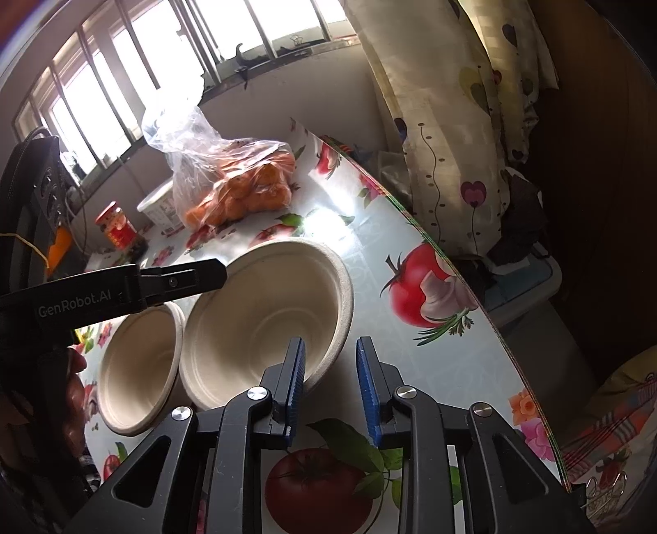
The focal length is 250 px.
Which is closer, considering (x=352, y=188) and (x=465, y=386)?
(x=465, y=386)

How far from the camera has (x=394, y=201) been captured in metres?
0.229

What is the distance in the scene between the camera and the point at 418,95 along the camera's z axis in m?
0.278

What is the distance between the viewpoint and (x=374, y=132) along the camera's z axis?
0.558 metres

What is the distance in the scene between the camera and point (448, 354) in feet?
0.473

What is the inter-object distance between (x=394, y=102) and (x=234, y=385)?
41.2 cm

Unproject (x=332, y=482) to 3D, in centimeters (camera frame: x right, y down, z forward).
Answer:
(0.3, 12.1, 11.6)

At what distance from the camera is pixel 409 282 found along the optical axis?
0.187m

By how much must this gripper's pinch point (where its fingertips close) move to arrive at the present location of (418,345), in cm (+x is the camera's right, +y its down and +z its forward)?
(5.9, 0.7, 2.8)

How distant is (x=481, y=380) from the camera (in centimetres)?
12.3

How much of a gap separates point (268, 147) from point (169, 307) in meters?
0.275

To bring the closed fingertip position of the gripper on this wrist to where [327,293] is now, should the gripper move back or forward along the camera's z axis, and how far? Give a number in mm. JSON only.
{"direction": "forward", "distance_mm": 42}

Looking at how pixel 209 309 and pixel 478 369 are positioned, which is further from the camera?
pixel 209 309

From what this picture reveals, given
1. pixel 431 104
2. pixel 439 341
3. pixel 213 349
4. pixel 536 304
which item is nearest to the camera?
pixel 439 341

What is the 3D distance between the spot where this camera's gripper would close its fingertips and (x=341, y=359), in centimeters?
4.6

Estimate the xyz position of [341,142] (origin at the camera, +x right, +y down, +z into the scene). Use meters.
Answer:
(0.035, -0.343, 0.566)

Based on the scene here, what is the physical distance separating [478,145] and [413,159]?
110 millimetres

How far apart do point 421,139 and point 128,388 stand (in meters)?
0.492

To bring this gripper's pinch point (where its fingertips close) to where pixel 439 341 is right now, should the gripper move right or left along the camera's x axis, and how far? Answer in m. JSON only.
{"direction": "right", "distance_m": 0.072}

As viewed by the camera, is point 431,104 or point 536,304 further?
point 536,304

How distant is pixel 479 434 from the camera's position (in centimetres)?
5.4

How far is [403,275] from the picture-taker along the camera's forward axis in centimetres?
19.4

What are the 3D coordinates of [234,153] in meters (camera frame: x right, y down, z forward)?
(-0.146, -0.197, 0.341)

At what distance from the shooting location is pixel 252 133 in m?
0.514

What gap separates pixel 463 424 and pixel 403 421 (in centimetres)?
2.0

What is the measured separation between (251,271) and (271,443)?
0.150 m

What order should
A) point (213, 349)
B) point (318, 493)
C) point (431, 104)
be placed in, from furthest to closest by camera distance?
1. point (431, 104)
2. point (213, 349)
3. point (318, 493)
